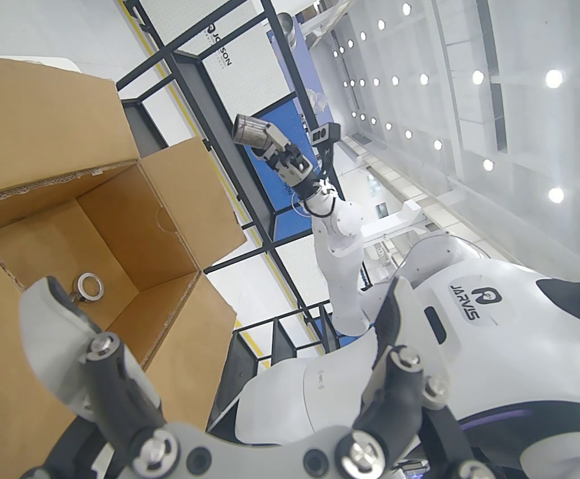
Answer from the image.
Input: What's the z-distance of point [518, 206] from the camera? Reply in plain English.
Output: Relative to the camera, point [518, 206] sits at a depth of 190.1 inches.
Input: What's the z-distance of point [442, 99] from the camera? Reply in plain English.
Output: Relative to the camera, point [442, 99] sits at a depth of 208.1 inches.
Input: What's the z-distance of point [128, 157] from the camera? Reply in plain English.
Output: Relative to the camera, point [128, 157] sits at a depth of 16.1 inches.
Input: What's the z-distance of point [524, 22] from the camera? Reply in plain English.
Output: Relative to the camera, point [524, 22] sits at a depth of 145.9 inches.
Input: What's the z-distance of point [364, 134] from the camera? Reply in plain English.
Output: Relative to the camera, point [364, 134] sits at a depth of 284.8 inches.
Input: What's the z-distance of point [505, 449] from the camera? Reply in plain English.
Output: Relative to the camera, point [505, 449] sits at a depth of 12.6 inches.
